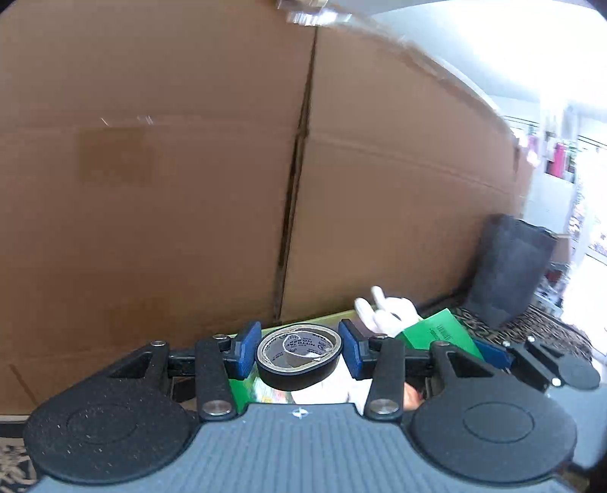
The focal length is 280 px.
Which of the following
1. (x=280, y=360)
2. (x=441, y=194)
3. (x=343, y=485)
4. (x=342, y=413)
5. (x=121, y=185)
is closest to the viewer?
(x=343, y=485)

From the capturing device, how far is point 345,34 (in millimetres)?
231

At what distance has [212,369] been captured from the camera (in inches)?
3.09

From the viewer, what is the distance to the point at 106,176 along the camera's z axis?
7.01 inches

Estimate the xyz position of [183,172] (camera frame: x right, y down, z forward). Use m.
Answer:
(-0.098, -0.071, 0.217)

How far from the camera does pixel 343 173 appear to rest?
11.91 inches

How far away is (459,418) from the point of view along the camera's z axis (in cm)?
4.9

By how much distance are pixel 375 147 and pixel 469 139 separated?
25.4 centimetres

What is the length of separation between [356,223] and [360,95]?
15.6 centimetres

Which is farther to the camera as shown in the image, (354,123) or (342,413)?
(354,123)

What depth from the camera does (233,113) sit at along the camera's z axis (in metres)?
0.219

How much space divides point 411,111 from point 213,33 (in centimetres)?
26.4

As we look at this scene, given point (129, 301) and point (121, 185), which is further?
point (129, 301)

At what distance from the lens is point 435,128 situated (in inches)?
13.98

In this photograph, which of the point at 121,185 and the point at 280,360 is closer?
the point at 280,360

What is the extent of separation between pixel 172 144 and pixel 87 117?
0.079 meters

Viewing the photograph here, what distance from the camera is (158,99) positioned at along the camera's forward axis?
0.177 meters

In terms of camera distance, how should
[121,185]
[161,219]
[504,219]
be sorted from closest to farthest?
[121,185] < [161,219] < [504,219]

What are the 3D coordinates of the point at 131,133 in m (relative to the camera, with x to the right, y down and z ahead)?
(-0.132, -0.096, 0.177)

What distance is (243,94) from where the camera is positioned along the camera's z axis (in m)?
0.215

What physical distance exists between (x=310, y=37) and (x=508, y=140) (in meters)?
0.591

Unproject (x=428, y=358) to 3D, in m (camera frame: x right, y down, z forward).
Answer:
(0.046, 0.037, 0.090)

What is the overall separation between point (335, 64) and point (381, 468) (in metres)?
0.315
